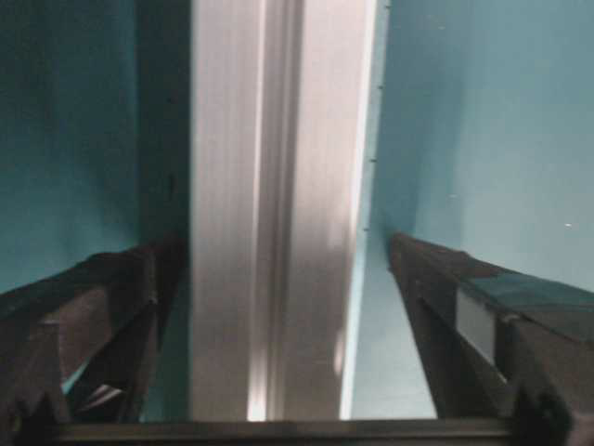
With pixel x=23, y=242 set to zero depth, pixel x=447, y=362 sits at -31 millimeters.
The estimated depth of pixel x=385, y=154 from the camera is 163 millimeters.
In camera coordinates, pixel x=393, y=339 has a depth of 179 millimeters.
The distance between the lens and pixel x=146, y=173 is 163 millimeters.
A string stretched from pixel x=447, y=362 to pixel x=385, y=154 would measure 59 millimeters.
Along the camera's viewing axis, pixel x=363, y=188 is 165 millimeters out.
